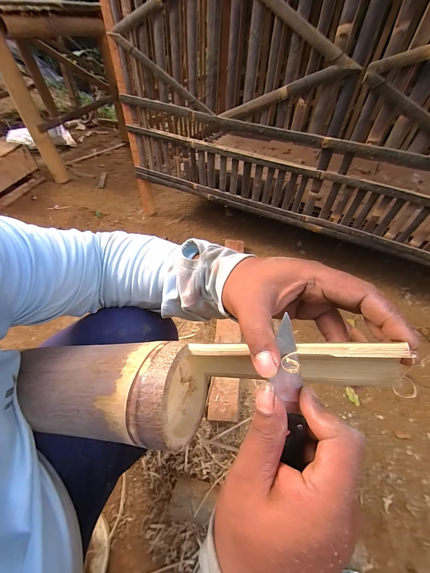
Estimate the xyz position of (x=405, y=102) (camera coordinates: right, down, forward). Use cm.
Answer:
(45.6, -44.2, 57.1)

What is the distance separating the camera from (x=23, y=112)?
3.892 ft

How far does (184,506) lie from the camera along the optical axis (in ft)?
1.702

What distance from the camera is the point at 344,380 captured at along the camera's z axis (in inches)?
7.42

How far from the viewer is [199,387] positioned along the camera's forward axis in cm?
23.0

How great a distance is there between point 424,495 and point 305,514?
776mm

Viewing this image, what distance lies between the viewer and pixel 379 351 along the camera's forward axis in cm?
15.1

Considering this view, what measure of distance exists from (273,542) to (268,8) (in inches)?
35.88

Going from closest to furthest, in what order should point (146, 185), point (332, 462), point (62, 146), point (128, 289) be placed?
point (332, 462) → point (128, 289) → point (146, 185) → point (62, 146)

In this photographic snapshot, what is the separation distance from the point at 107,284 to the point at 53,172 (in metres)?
1.500

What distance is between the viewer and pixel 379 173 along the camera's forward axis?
1.182 meters

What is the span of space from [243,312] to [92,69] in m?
2.243

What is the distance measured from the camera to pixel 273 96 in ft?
2.202

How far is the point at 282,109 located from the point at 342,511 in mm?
861

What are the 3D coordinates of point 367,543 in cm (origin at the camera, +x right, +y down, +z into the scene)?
(34.9, 58.9, 54.5)

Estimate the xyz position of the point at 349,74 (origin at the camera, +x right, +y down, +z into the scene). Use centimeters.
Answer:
(32.4, -51.2, 57.5)

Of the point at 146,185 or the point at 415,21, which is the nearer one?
the point at 415,21

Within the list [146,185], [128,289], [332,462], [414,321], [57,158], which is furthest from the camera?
[57,158]

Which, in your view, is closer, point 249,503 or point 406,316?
point 249,503

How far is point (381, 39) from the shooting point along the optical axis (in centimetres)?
52.5

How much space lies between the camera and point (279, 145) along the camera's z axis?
1.386 metres

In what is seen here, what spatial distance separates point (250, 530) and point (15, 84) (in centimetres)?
172.6

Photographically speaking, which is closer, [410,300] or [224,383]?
[224,383]
